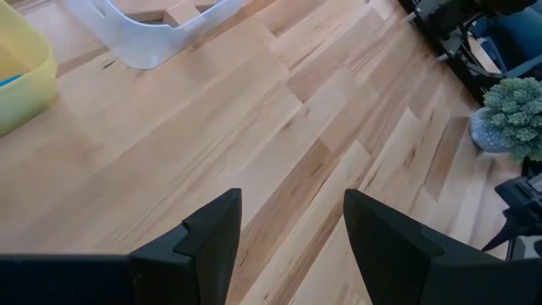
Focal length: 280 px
### What up/down adjustment of the end effector, in its own frame, centers it on the yellow bin at (27, 60), in cm? Use a full sentence.
In the end effector frame, the vertical misalignment between the approach axis and the yellow bin at (27, 60) is 5.2 cm up.

### If we only count the gripper's forward direction, how far is the yellow bin at (27, 60) from the fingertips, in cm? Use a full sentence.
The approach depth from the fingertips to the yellow bin at (27, 60) is about 14.5 cm.

### How far do I need to slide sideways to line up with the yellow bin at (27, 60), in cm? Use a full sentence.
Seen from the wrist camera, the yellow bin at (27, 60) is offset from the fingertips by 21.7 cm left.

